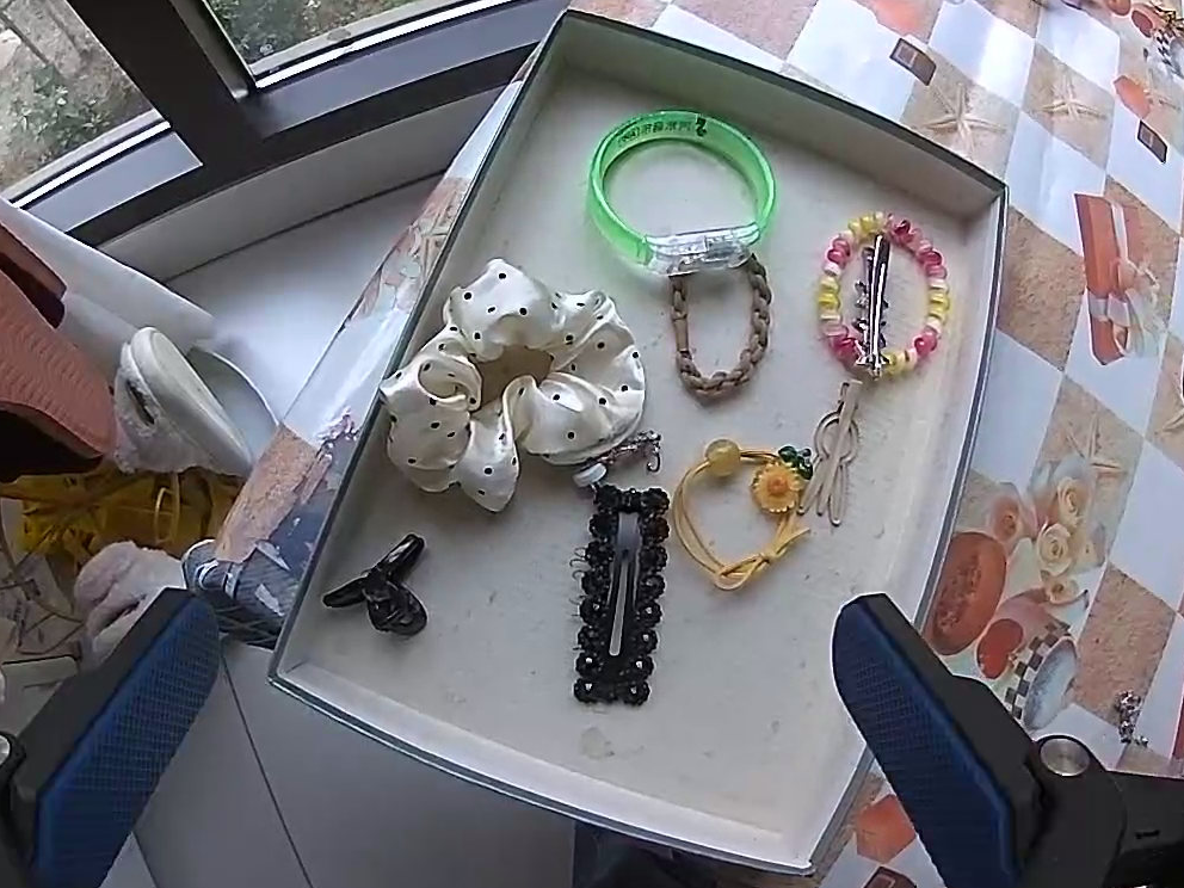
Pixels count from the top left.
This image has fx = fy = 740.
Would the black beaded hair clip at <622, 579> make it through a 5.2 centimetres-wide passage?
A: No
B: Yes
B
How far from the camera would you say the black beaded hair clip at <622, 579> is?
A: 54.9 centimetres
B: 25.8 centimetres
B
